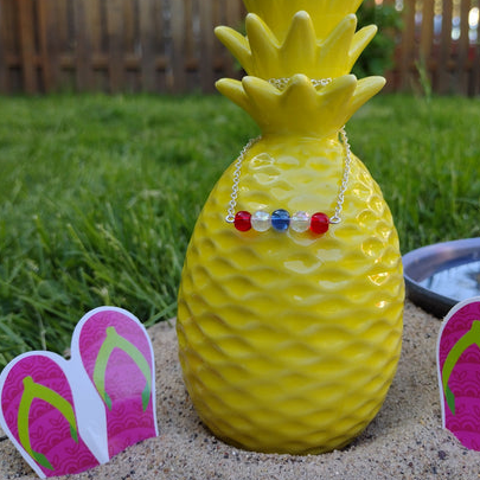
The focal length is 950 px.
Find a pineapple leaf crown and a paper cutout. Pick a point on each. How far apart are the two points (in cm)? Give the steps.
Pineapple leaf crown: at (299, 32), depth: about 38.7 cm
Paper cutout: at (81, 396), depth: about 40.2 cm
Gap in the image plane: about 17.6 cm
Depth gap = 40.2 - 38.7 = 1.5 cm
Straight-line distance = sqrt(gap in the image plane^2 + depth gap^2) = sqrt(17.6^2 + 1.5^2) = 17.7 cm
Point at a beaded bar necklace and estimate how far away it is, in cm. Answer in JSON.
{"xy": [281, 213], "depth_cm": 37.9}
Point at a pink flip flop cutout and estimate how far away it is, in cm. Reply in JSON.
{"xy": [474, 368], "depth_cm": 40.2}
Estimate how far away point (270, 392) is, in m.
0.39
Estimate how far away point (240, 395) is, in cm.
39.0
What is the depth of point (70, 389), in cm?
40.0
